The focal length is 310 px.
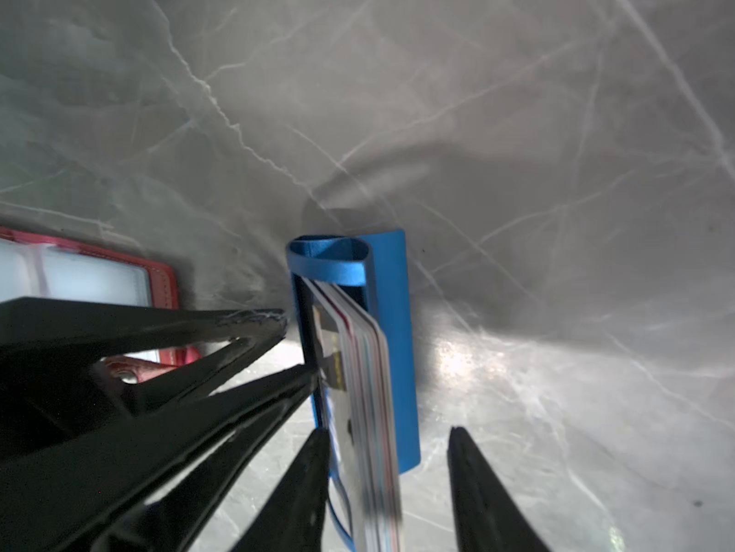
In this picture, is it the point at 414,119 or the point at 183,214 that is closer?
the point at 414,119

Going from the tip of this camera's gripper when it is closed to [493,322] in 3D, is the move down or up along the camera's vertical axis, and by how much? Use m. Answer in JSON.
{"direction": "up", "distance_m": 0.031}

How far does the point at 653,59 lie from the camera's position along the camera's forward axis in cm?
8.8

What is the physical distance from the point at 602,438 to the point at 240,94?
19.6 centimetres

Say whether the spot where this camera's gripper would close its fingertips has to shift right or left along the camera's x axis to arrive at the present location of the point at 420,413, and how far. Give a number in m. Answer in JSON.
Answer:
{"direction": "right", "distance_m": 0.021}

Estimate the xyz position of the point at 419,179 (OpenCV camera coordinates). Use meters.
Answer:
(0.020, -0.034, 0.116)

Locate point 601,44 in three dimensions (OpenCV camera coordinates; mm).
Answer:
(72, -66, 90)

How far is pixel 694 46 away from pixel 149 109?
0.652 feet

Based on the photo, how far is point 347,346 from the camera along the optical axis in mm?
91

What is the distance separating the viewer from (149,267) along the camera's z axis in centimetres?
15.9

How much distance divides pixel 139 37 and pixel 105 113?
0.123 feet

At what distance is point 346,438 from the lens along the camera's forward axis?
0.328 feet

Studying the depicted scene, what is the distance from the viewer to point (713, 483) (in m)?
0.116

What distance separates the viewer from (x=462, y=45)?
3.95 inches

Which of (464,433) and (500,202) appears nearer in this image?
(464,433)

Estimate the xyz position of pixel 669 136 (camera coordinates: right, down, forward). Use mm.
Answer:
(94, -41, 92)

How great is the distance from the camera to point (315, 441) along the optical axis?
88mm

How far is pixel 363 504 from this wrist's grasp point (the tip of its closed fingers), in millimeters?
18

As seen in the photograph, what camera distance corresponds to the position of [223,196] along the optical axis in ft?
0.462

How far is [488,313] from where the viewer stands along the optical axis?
12.3 centimetres

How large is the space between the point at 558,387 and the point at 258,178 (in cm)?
14.8

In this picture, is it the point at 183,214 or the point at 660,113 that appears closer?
the point at 660,113

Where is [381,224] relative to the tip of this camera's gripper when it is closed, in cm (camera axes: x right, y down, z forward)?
(0.2, -6.8, 2.8)

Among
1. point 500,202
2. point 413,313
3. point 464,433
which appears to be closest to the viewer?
point 464,433

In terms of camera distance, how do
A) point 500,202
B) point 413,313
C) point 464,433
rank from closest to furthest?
point 464,433 → point 500,202 → point 413,313

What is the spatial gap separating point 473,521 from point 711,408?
4.32 inches

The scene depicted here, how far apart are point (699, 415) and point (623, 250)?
6.7cm
